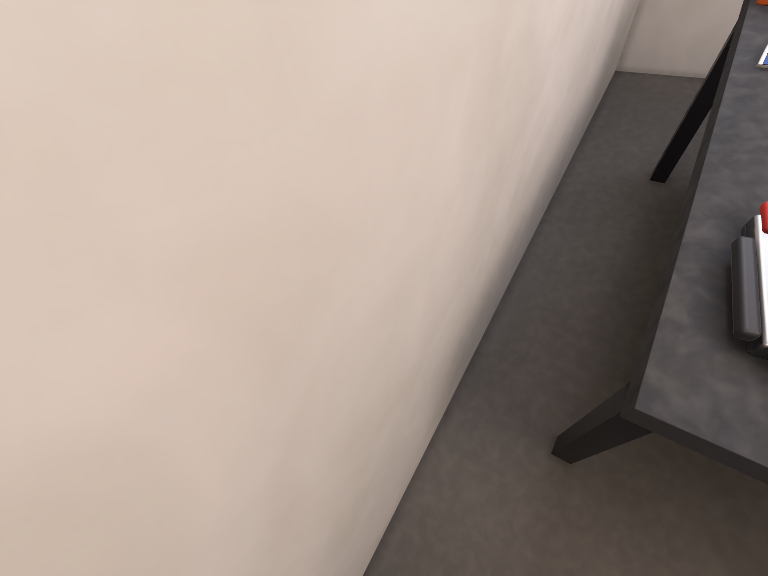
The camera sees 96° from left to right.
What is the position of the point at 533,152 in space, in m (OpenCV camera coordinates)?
(0.462, -0.419, 1.074)

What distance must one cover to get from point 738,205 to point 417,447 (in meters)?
1.101

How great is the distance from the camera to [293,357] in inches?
15.07

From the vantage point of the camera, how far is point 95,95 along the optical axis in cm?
16.5

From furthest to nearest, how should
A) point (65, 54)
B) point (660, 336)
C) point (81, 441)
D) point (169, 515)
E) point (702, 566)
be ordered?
point (702, 566) > point (660, 336) > point (169, 515) > point (81, 441) > point (65, 54)

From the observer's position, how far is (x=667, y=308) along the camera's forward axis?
68.0 centimetres

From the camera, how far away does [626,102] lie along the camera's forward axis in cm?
223.2

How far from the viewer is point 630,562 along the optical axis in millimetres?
1119

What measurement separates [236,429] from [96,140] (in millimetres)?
275

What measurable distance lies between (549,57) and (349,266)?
0.800 metres

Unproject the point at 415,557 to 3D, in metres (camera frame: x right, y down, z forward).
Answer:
(0.112, 0.958, 1.235)

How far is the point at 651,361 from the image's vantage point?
2.088 ft

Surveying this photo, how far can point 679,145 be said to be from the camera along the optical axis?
1675mm

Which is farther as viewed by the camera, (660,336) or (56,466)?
(660,336)

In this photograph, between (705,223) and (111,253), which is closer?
(111,253)

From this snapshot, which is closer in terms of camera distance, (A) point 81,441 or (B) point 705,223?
(A) point 81,441

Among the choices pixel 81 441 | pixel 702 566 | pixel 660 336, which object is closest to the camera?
pixel 81 441

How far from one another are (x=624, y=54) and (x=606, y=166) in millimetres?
983

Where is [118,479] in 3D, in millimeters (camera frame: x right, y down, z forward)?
(-193, 139, 252)

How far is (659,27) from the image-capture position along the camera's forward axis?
2.128 metres

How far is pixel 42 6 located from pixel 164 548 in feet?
1.316

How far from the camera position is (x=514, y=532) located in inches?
47.88

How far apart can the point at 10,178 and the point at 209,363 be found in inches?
6.83
